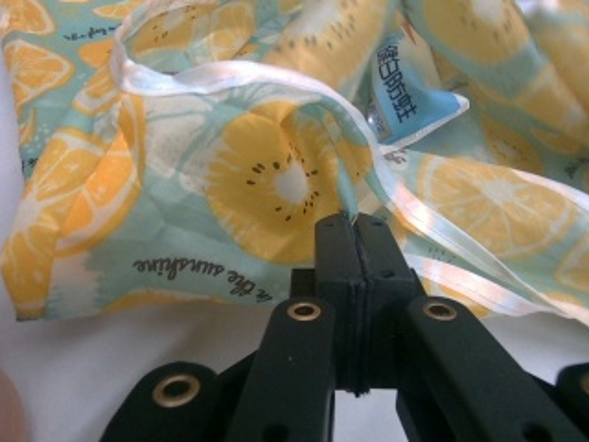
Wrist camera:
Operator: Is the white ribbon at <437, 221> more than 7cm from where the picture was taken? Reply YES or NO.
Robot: YES
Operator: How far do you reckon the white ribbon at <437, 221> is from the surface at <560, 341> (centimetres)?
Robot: 9.1cm
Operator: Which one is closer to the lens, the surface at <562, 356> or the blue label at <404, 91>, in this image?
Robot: the surface at <562, 356>
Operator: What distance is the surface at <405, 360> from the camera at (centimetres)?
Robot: 7.1cm
